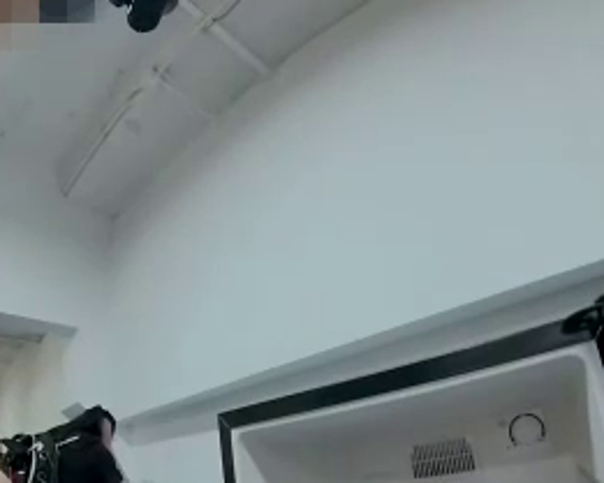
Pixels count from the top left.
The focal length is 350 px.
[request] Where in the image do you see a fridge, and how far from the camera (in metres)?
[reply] (489, 449), 0.36 m
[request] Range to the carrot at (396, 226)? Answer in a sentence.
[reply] I can't find the carrot in this picture.
